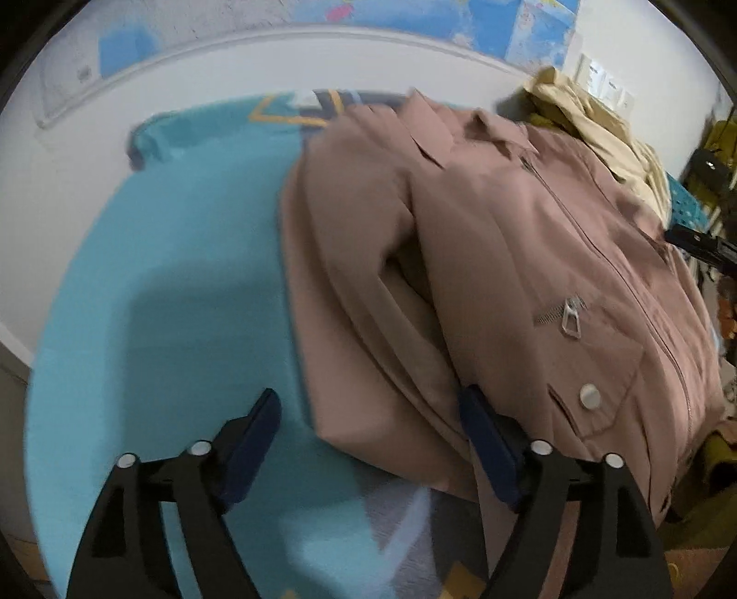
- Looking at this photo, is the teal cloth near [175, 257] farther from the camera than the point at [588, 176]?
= nope
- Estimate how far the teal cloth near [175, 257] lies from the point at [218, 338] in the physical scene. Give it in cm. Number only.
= 8.4
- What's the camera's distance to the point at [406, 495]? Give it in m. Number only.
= 0.106
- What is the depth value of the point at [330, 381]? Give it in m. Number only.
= 0.123
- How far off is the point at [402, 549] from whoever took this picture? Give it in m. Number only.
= 0.091
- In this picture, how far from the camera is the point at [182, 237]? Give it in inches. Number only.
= 7.0
